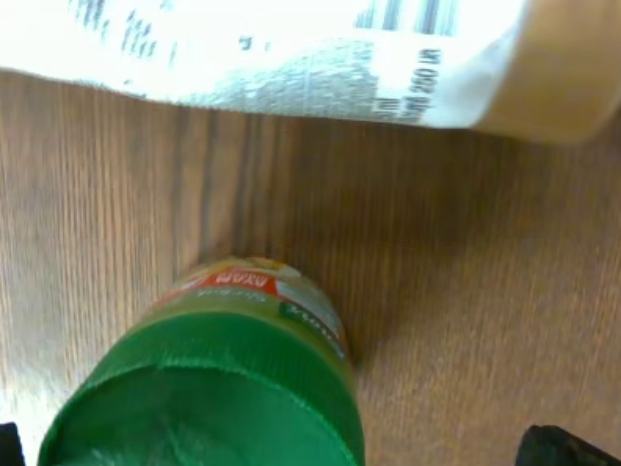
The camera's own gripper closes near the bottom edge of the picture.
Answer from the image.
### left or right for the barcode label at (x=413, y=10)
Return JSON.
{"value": "right"}

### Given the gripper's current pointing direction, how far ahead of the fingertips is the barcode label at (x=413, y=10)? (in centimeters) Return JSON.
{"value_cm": 4.9}

